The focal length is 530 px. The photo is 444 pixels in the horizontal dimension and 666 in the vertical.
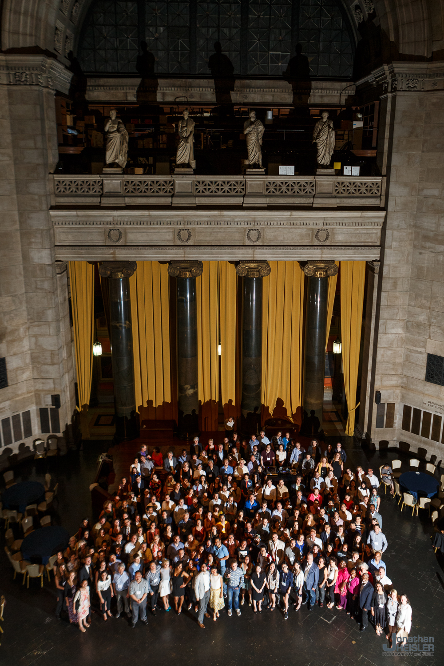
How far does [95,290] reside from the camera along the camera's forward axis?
20.6 metres

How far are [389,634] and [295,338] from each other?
10.1 metres

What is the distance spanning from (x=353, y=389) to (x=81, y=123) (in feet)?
43.0

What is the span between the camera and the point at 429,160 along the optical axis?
612 inches

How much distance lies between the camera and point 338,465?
14719mm

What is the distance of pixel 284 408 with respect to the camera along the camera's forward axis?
19.2 m

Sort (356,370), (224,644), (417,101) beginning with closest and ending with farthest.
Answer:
(224,644), (417,101), (356,370)

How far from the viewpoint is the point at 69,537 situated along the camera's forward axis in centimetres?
1266

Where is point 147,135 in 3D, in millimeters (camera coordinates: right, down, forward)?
(-2548, -6762, 18047)

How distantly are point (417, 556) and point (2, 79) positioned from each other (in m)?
16.8

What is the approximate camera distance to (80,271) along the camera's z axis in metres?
17.9

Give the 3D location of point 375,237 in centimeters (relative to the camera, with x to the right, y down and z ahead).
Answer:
(481, -299, 1648)

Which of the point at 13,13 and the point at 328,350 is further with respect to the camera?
the point at 328,350

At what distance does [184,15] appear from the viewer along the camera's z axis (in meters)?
18.3

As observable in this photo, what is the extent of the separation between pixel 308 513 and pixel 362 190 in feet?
31.7

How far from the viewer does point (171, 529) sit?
11805 mm

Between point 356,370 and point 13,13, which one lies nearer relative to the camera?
point 13,13

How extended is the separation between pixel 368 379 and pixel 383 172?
21.7 ft

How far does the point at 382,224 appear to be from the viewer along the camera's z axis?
1630 centimetres

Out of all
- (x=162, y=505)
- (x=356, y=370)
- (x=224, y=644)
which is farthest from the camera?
(x=356, y=370)

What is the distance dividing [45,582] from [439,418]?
39.8ft

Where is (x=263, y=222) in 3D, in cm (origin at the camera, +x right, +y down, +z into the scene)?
(126, -339, 1617)
